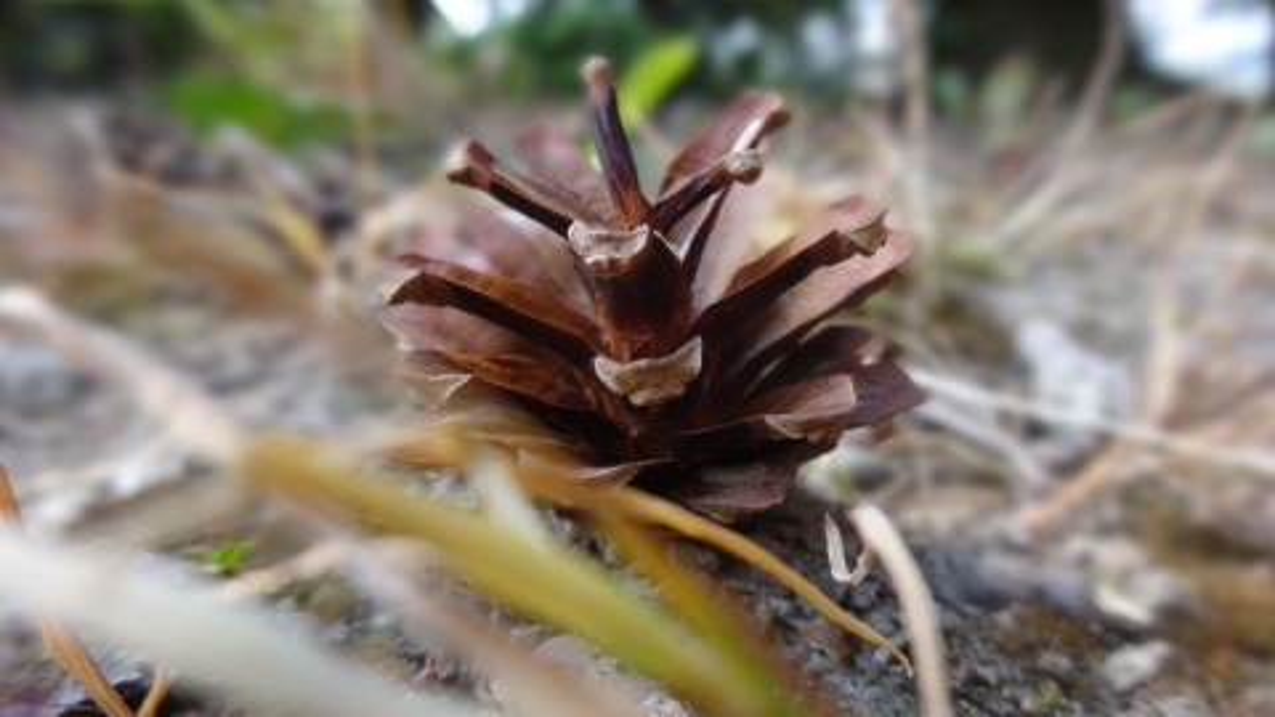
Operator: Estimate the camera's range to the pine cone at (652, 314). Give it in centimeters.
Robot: The pine cone at (652, 314) sits about 15 cm away.
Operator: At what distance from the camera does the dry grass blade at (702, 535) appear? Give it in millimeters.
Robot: Close to 137 mm.
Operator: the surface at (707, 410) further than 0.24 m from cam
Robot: no
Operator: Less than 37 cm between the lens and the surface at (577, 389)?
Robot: yes
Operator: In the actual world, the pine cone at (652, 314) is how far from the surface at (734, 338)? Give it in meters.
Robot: The distance is about 0.01 m.
